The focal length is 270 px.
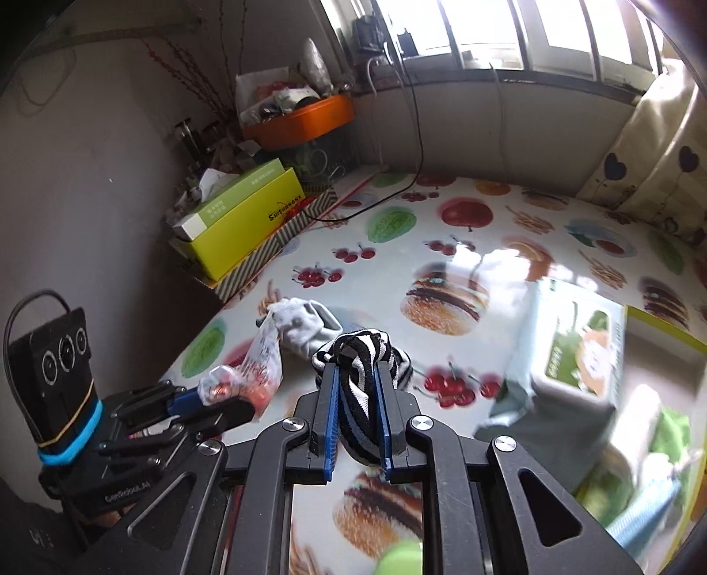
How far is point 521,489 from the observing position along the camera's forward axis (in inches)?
1.82

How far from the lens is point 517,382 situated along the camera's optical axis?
15.1cm

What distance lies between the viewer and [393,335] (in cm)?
27.8

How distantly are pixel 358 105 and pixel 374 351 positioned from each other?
2.136 ft

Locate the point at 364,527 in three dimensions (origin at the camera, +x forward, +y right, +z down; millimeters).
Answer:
(157, 9, 177)

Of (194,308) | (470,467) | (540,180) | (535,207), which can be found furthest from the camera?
(194,308)

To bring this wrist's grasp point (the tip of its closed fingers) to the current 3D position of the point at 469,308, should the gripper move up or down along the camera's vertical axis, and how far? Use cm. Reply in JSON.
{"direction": "up", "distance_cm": 2.8}

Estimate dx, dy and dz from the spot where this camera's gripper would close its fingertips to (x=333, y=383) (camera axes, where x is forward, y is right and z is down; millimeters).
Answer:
(-25, -9, -4)

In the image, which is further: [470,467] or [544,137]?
[544,137]

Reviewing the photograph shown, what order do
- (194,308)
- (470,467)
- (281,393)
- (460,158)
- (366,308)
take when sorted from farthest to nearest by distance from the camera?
(194,308), (460,158), (366,308), (281,393), (470,467)

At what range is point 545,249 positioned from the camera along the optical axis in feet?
0.94

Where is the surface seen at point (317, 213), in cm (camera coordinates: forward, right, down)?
(52.2, -7.2, -17.5)

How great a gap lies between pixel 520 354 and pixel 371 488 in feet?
0.51

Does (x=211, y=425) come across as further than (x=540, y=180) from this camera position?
No

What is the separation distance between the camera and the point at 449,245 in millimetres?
346

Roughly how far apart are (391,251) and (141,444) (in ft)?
1.16

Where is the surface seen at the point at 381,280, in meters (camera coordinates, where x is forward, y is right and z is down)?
(0.339, 0.035, -0.025)

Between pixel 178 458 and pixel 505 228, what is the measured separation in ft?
1.42

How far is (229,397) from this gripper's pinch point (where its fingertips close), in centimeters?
7.7

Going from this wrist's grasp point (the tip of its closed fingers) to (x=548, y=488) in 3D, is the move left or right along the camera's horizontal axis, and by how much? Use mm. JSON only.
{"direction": "right", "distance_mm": 49}

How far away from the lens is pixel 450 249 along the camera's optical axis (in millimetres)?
342

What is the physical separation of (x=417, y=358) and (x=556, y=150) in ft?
1.51

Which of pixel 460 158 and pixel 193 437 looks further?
pixel 460 158

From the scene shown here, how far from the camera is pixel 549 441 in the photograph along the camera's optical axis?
12.4 cm

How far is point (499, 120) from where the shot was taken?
0.38 m

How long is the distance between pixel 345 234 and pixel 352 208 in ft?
0.29

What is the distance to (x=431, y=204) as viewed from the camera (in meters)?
0.43
